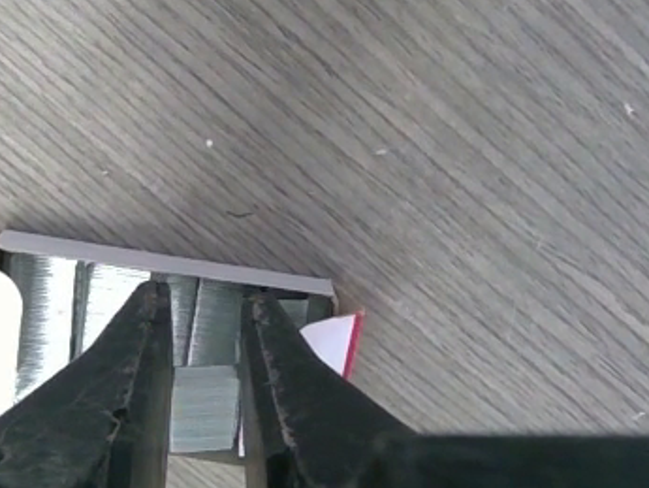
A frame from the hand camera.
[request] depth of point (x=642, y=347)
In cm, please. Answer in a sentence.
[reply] Seen from the camera, point (x=642, y=347) lies at a depth of 17.6 centimeters.
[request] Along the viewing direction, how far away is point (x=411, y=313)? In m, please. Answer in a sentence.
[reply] The z-distance from the camera to point (x=411, y=313) is 0.170 meters.
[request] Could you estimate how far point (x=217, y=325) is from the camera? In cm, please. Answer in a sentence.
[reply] The estimated depth of point (x=217, y=325) from the camera is 15.9 centimeters.
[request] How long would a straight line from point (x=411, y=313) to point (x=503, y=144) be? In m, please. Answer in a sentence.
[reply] As the crow flies, point (x=411, y=313) to point (x=503, y=144) is 0.038 meters.
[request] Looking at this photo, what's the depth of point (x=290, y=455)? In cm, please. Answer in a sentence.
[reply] Seen from the camera, point (x=290, y=455) lies at a depth of 7.6 centimeters.
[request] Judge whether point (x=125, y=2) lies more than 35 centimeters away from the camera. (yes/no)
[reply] No.
